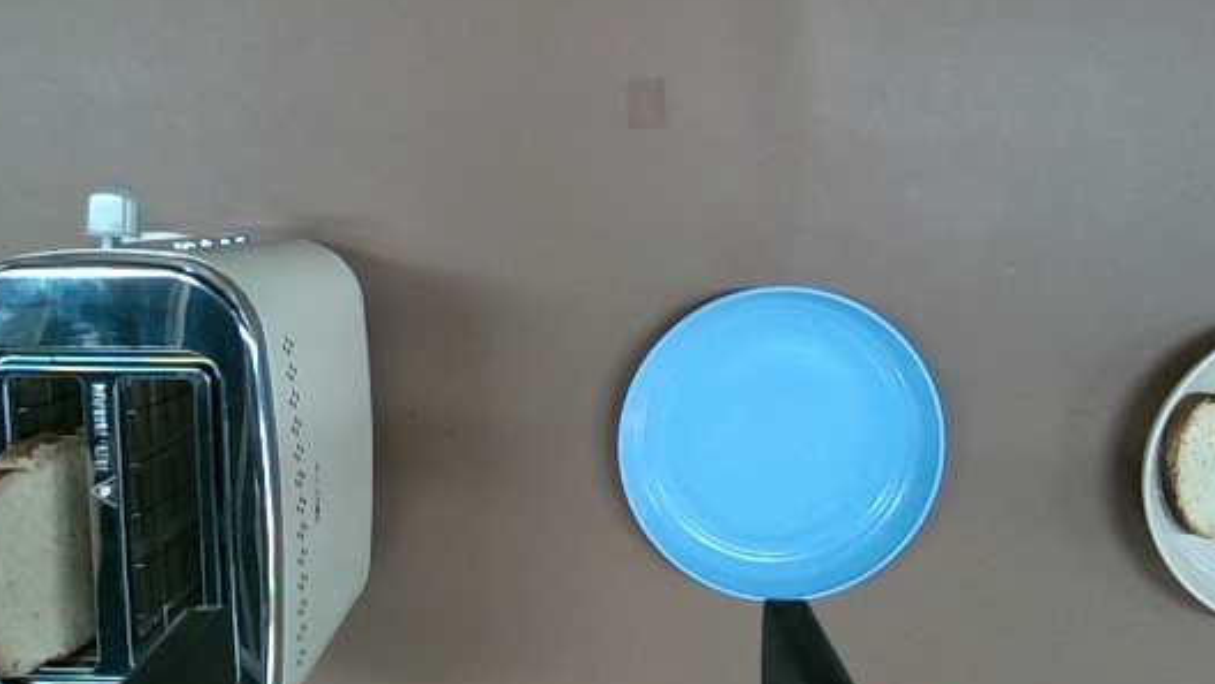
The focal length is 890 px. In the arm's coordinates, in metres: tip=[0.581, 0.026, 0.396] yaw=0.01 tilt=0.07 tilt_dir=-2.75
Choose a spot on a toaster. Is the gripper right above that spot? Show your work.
Toaster: at (203, 358)
Spot straight below the gripper: (588, 311)
Offset right in the picture ≈ -0.163 m
Offset up in the picture ≈ 0.008 m, after correcting for the viewing angle (in raw pixels, the point is below the landing spot)
Picture right, in the arm's axes = (cos(yaw), sin(yaw)) = (cos(0.01), sin(0.01)) = (1.000, 0.010)
Picture up, in the arm's axes = (-sin(yaw), cos(yaw)) = (-0.010, 1.000)
Move = offset right × picture right + offset up × picture up = -0.163 × (1.000, 0.010) + 0.008 × (-0.010, 1.000) = (-0.163, 0.006) m
Target = tip + move = (0.581, 0.026) + (-0.163, 0.006) = (0.418, 0.032) m
Length of the move = √((-0.163)² + 0.006²) = 0.163 m
Lined up (within 0.02 m)? 0.163 ≥ 0.02, so no
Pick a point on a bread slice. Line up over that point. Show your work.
Bread slice: at (14, 558)
Spot straight below the gripper: (588, 311)
Offset right in the picture ≈ -0.243 m
Offset up in the picture ≈ -0.076 m
Picture right, in the arm's axes = (cos(yaw), sin(yaw)) = (cos(0.01), sin(0.01)) = (1.000, 0.010)
Picture up, in the arm's axes = (-sin(yaw), cos(yaw)) = (-0.010, 1.000)
Move = offset right × picture right + offset up × picture up = -0.243 × (1.000, 0.010) + (-0.076) × (-0.010, 1.000) = (-0.242, -0.078) m
Target = tip + move = (0.581, 0.026) + (-0.242, -0.078) = (0.339, -0.052) m
Length of the move = √((-0.242)² + (-0.078)²) = 0.254 m
Lined up already (within 0.02 m)? 0.254 ≥ 0.02, so no
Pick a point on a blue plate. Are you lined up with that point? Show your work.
Blue plate: at (781, 415)
Spot straight below the gripper: (588, 311)
Offset right in the picture ≈ 0.120 m
Offset up in the picture ≈ -0.067 m
Picture right, in the arm's axes = (cos(yaw), sin(yaw)) = (cos(0.01), sin(0.01)) = (1.000, 0.010)
Picture up, in the arm's axes = (-sin(yaw), cos(yaw)) = (-0.010, 1.000)
Move = offset right × picture right + offset up × picture up = 0.120 × (1.000, 0.010) + (-0.067) × (-0.010, 1.000) = (0.121, -0.066) m
Target = tip + move = (0.581, 0.026) + (0.121, -0.066) = (0.702, -0.040) m
Length of the move = √(0.121² + (-0.066)²) = 0.138 m
Lined up (within 0.02 m)? 0.138 ≥ 0.02, so no
